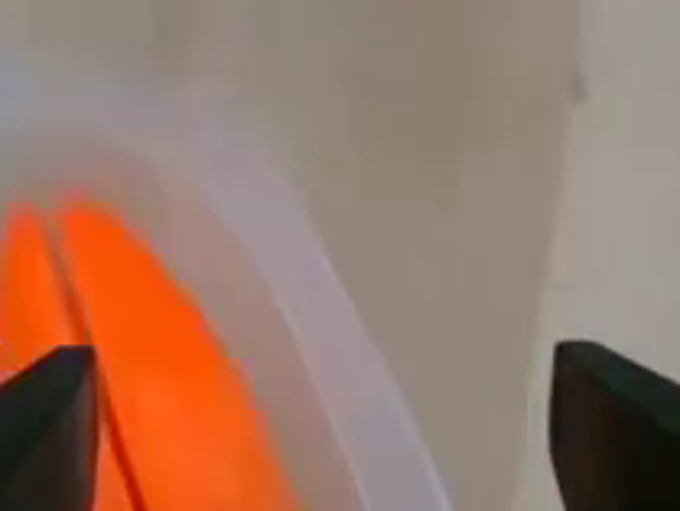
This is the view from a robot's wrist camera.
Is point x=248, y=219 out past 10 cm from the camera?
Yes
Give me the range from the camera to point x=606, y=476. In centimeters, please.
It's roughly 9.5 cm from the lens.
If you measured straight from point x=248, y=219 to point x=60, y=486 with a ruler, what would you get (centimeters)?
Just about 10.9 cm.
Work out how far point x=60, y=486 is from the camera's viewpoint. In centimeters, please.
I'd estimate 8.6 cm.
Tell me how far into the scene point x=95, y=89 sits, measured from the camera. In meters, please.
That's 0.193 m.
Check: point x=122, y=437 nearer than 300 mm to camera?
Yes
